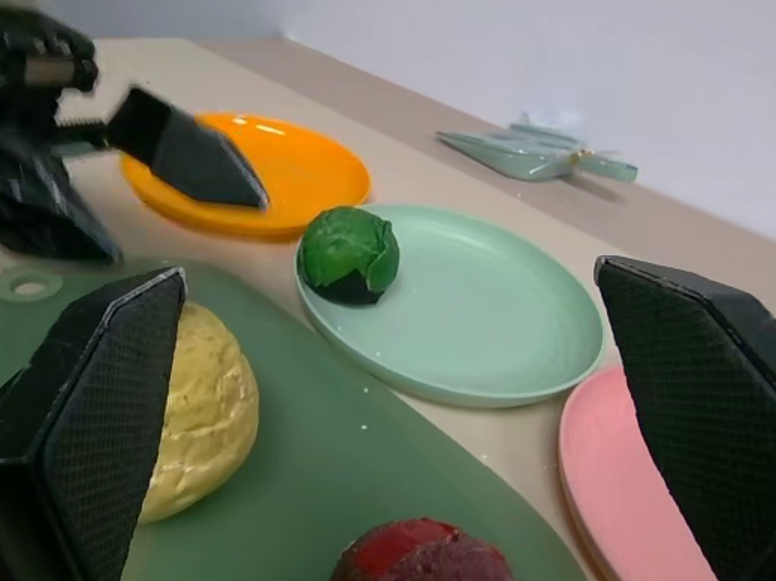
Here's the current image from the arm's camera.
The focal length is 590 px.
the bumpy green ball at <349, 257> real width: 2.4 inches
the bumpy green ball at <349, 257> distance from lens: 13.3 inches
